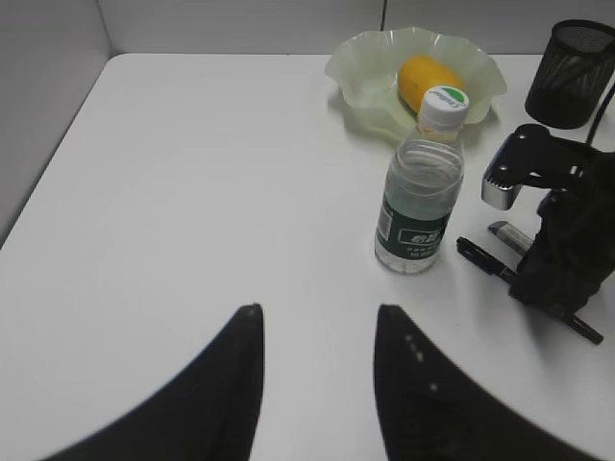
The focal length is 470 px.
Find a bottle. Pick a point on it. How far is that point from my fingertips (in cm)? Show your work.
Where the fingertips would meet: at (318, 352), depth ≈ 12.0 cm
Bottle: at (426, 168), depth ≈ 33.4 cm
Ahead = object depth - fingertip depth = 33.4 - 12.0 = 21.4 cm
Right of the fingertips ≈ 8.1 cm
Down from the fingertips ≈ -6.7 cm
Total distance = √(ahead² + right² + down²) = √(21.4² + 8.1² + (-6.7)²) = 23.8 cm
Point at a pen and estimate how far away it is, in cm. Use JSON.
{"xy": [468, 249], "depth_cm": 43.0}
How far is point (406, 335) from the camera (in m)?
0.099
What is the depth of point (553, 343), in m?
0.371
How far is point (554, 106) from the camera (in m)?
0.552
